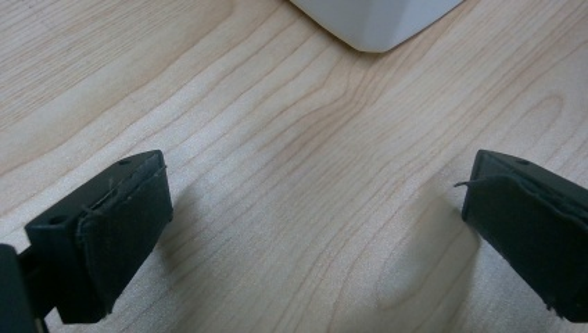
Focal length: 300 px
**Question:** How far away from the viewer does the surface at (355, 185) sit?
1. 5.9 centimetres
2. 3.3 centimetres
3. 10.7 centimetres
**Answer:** 3.

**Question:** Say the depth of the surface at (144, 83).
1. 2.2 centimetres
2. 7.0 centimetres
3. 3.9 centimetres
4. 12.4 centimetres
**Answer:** 4.

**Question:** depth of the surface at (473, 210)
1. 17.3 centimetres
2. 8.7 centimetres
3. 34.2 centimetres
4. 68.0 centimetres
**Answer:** 2.

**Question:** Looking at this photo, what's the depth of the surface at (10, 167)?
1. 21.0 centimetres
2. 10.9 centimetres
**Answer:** 2.

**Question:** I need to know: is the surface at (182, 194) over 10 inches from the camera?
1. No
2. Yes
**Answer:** 1.

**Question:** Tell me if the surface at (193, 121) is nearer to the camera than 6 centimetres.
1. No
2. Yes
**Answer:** 1.

